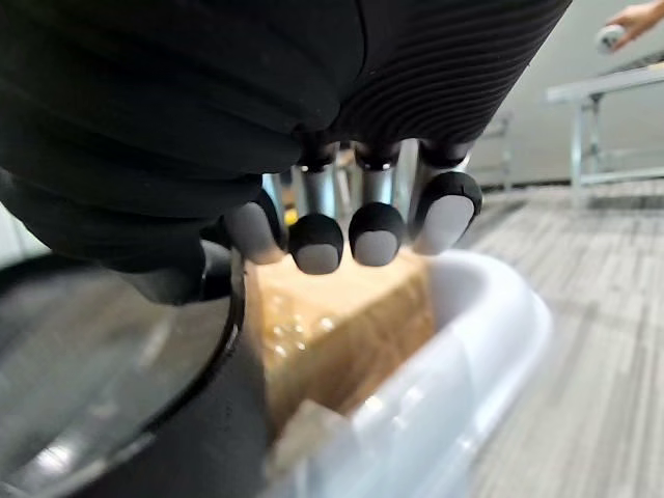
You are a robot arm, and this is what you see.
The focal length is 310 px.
camera proximity the point at (217, 358) vs the point at (630, 411): point at (217, 358)
the point at (607, 253) z-depth (meters): 1.252
depth margin the point at (627, 363) over the point at (36, 220) (meters): 0.662
the point at (485, 418) z-depth (meters): 0.129
distance camera to the point at (388, 190) (meters): 0.112
est. distance the point at (627, 363) to the point at (630, 411) (meters): 0.163
distance the point at (36, 220) to the point at (388, 190) (meters): 0.096
